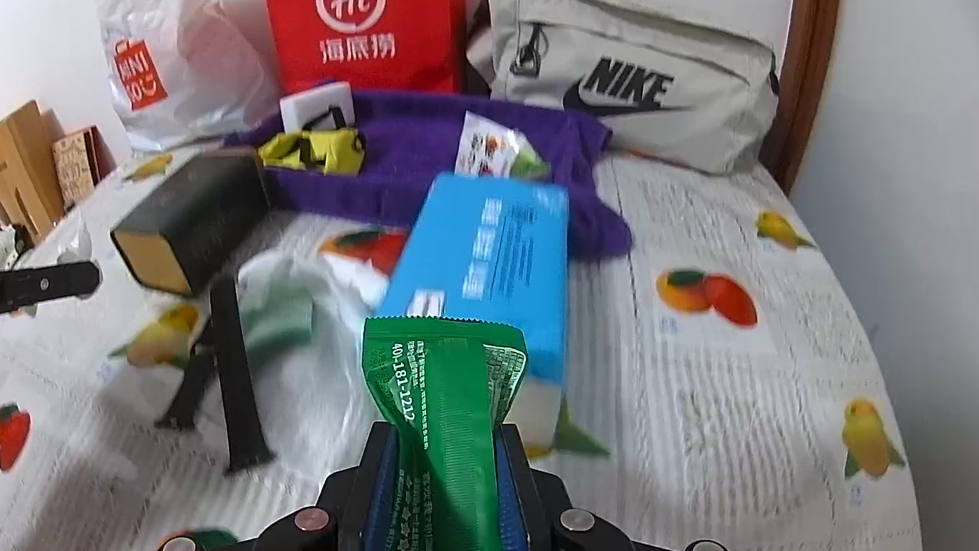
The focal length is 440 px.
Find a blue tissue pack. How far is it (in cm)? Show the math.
Location: (486, 260)
Edge pixels: (382, 300), (567, 314)
Size in pixels = sqrt((567 - 382)^2 + (314 - 300)^2) = 186 px
True size: about 8.6 cm
Depth = focal length * true size / size in pixels = 440 * 8.6 / 186 = 20.3 cm
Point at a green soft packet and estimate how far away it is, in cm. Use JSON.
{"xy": [443, 410], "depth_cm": 12.0}
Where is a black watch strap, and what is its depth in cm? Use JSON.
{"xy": [229, 367], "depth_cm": 23.2}
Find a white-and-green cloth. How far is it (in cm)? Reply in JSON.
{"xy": [293, 303], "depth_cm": 24.7}
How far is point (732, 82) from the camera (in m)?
0.345
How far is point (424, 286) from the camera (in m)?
0.205
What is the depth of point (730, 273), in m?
0.292
